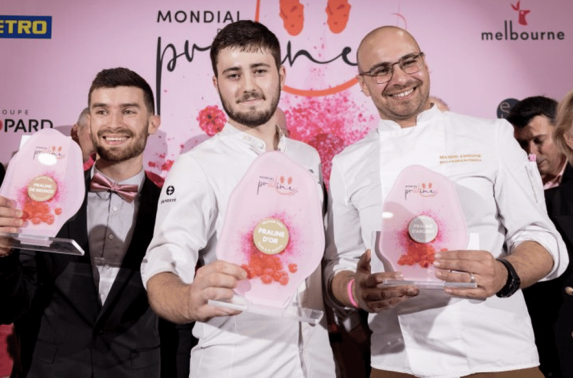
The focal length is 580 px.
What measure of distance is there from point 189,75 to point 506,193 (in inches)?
64.3

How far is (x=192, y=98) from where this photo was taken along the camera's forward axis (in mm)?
2803

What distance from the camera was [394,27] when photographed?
2.05 m

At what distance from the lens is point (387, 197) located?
165 centimetres

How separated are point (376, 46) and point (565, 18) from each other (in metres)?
1.40

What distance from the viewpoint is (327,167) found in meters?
2.76

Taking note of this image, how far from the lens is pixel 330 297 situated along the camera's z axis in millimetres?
1897

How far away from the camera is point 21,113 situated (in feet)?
9.18

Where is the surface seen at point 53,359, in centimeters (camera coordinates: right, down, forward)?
(-84, 61, 208)

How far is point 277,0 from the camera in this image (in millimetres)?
2828

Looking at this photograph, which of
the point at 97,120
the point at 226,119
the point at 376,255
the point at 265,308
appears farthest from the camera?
the point at 226,119

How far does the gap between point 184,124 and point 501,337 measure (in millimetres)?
1730

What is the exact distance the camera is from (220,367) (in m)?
1.77

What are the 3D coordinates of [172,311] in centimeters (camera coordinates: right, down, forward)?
(-29, 31, 146)

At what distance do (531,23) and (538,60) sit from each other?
0.19 m

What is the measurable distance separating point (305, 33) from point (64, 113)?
1.23 metres

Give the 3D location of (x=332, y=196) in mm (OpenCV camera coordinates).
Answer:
(161, 25, 2021)

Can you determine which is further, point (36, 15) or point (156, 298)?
point (36, 15)

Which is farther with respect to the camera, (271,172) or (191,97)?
(191,97)

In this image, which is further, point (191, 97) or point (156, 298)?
point (191, 97)

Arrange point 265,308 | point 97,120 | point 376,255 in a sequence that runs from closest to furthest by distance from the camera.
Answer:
point 265,308
point 376,255
point 97,120

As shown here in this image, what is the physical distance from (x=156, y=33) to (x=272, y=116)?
1.14 metres

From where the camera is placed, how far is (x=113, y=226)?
2.25 meters
